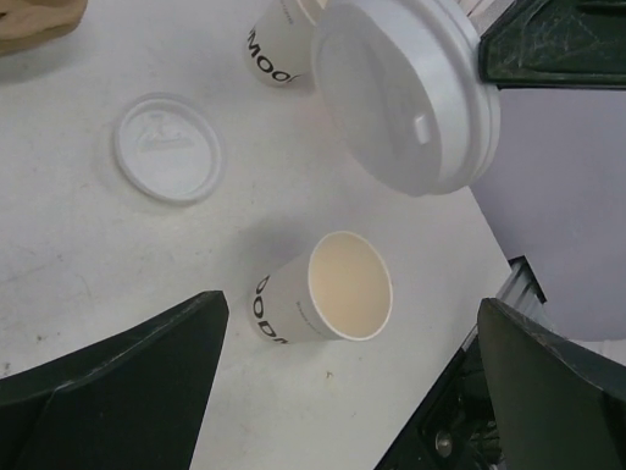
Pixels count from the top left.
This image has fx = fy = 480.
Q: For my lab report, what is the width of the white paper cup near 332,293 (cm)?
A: Just about 7.5 cm.
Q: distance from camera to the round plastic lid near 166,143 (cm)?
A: It's roughly 40.6 cm from the lens.
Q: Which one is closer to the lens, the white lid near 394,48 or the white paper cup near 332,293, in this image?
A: The white lid sits closer.
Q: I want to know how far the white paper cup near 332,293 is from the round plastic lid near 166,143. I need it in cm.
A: ~19.0 cm
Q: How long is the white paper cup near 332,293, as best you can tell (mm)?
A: 118 mm, roughly.
